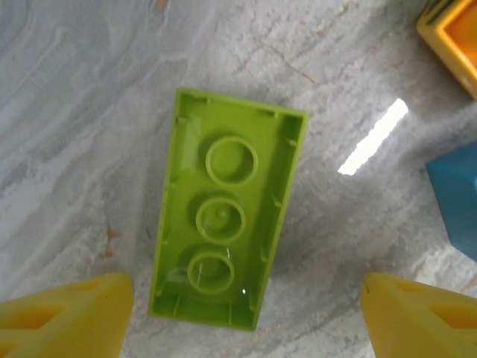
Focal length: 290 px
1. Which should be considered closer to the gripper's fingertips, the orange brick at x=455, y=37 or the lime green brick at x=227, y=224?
the lime green brick
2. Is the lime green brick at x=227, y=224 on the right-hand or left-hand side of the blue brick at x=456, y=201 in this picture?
left
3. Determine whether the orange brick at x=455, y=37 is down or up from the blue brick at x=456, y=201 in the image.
up
